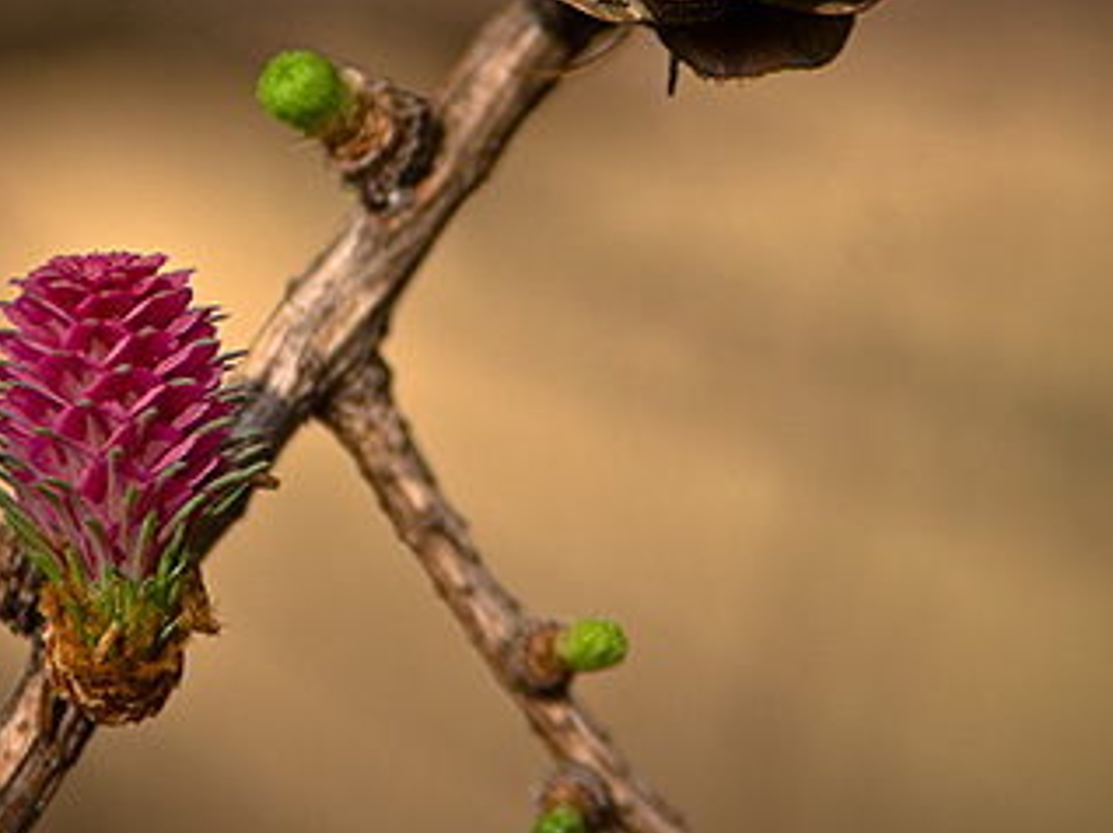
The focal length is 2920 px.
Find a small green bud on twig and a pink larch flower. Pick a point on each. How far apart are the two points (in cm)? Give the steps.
Small green bud on twig: pixel (355, 124), depth ≈ 11.5 cm
Pink larch flower: pixel (113, 467), depth ≈ 10.2 cm
Gap across the image ≈ 1.4 cm
Depth gap = 11.5 - 10.2 = 1.3 cm
Total distance = sqrt(gap across the image^2 + depth gap^2) = sqrt(1.4^2 + 1.3^2) = 1.9 cm
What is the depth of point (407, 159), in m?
0.117
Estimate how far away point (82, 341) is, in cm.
10.2
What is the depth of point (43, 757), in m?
0.108
